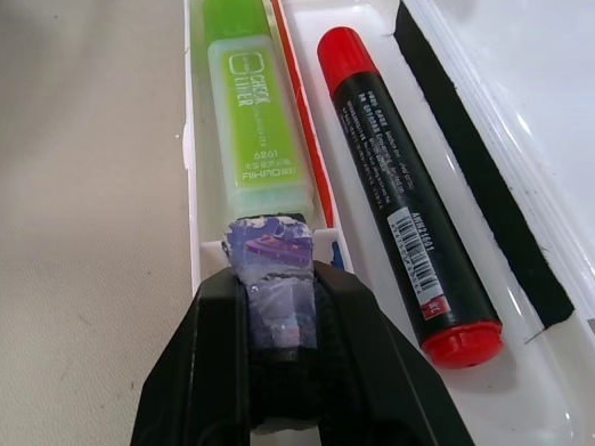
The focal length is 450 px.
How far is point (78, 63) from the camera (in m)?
0.21
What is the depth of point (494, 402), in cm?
11.0
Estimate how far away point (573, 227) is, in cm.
12.0
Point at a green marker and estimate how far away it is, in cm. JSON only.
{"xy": [263, 162], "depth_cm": 13.4}
